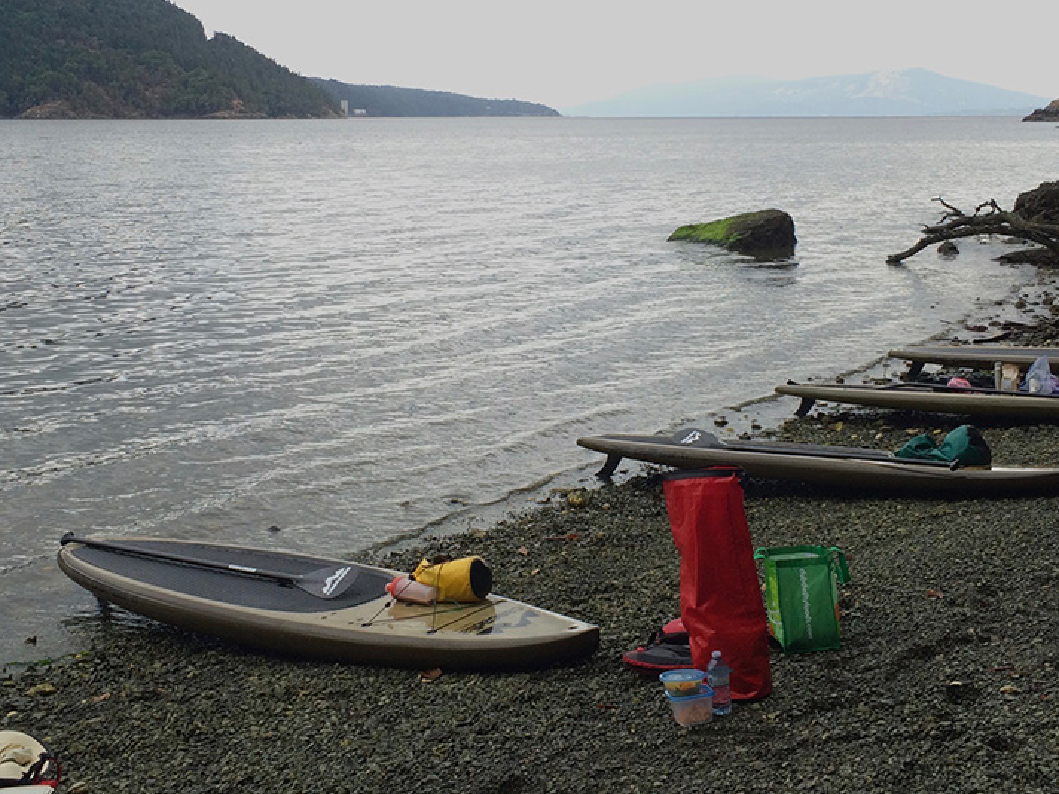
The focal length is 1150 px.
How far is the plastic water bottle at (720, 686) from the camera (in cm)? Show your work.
Edges: (715, 650), (726, 715)
Physical size ≈ 34.7 cm
Size in pixels = √((726 − 715)² + (715 − 650)²) = 66 px
Depth = focal length × physical size ÷ size in pixels = 1150 × 34.7 ÷ 66 = 604.6 cm
